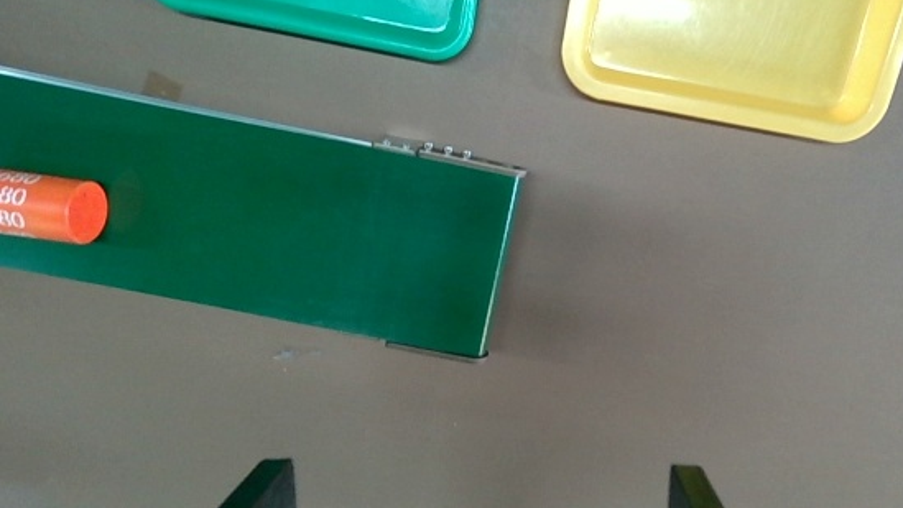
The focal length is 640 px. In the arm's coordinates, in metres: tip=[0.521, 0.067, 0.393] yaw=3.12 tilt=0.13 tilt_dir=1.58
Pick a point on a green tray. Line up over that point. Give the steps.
Green tray: pixel (364, 237)
Going straight down, the gripper lands at: (509, 221)
Gap right in the picture ≈ -0.111 m
Gap up in the picture ≈ -0.009 m
Picture right, in the arm's axes = (cos(yaw), sin(yaw)) = (cos(3.12), sin(3.12)) = (-1.000, 0.022)
Picture up, in the arm's axes = (-sin(yaw), cos(yaw)) = (-0.022, -1.000)
Move = gap right × picture right + gap up × picture up = -0.111 × (-1.000, 0.022) + (-0.009) × (-0.022, -1.000) = (0.111, 0.007) m
Target = tip + move = (0.521, 0.067) + (0.111, 0.007) = (0.632, 0.074) m
Distance to move = √(0.111² + 0.007²) = 0.111 m
Lined up already (within 0.02 m)? 0.111 ≥ 0.02, so no
